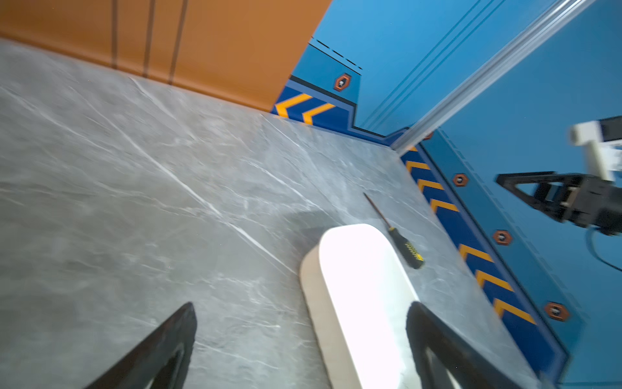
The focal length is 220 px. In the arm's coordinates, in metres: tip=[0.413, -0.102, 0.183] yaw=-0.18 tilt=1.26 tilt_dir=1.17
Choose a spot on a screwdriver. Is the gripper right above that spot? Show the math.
Screwdriver: pixel (407, 249)
Spot straight below the gripper: (199, 361)
Gap right in the picture ≈ 0.372 m
Gap up in the picture ≈ 0.199 m
Picture right, in the arm's axes = (cos(yaw), sin(yaw)) = (cos(-0.18), sin(-0.18)) = (0.984, -0.179)
Picture up, in the arm's axes = (-sin(yaw), cos(yaw)) = (0.179, 0.984)
Move = gap right * picture right + gap up * picture up = 0.372 * (0.984, -0.179) + 0.199 * (0.179, 0.984) = (0.402, 0.129) m
Goal = tip + move = (0.413, -0.102) + (0.402, 0.129) = (0.815, 0.027) m
Distance to move = sqrt(0.402^2 + 0.129^2) = 0.422 m
Lined up (within 0.02 m)? 0.422 >= 0.02, so no
